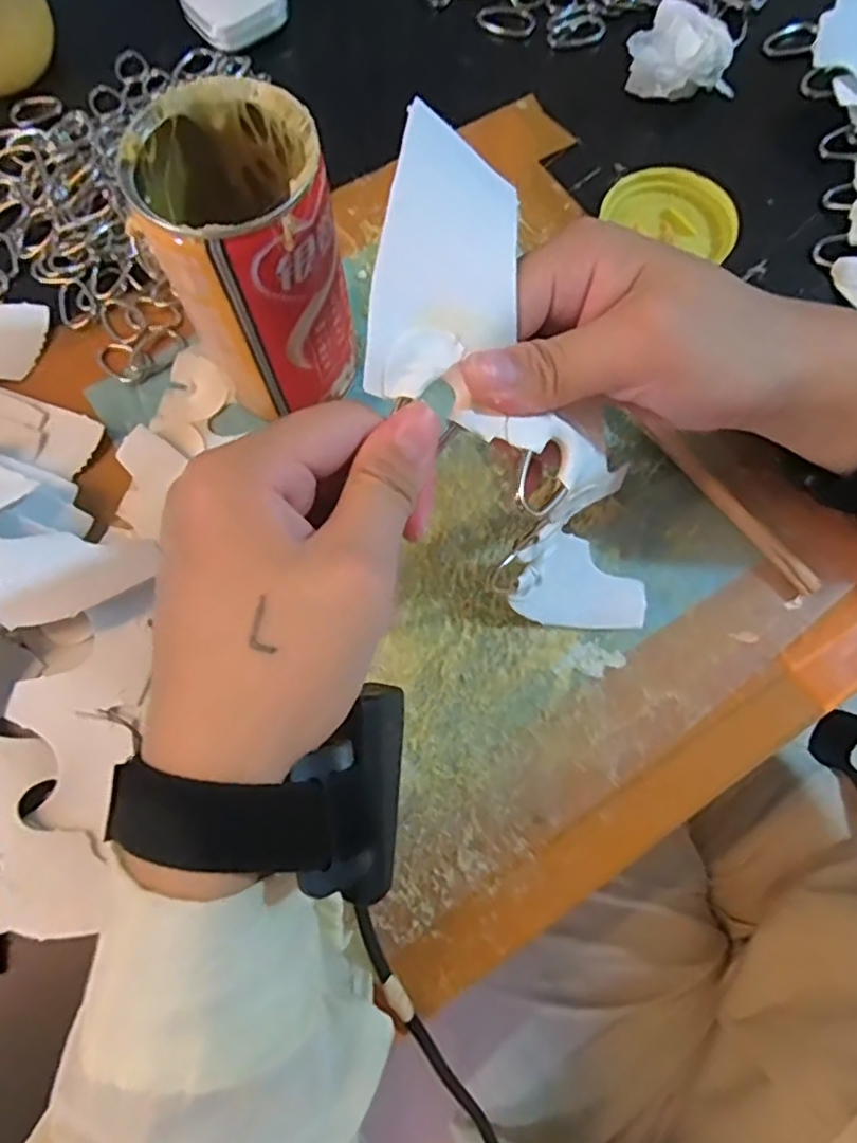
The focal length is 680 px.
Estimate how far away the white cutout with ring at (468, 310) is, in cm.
24.1
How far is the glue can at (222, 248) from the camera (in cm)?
27.5
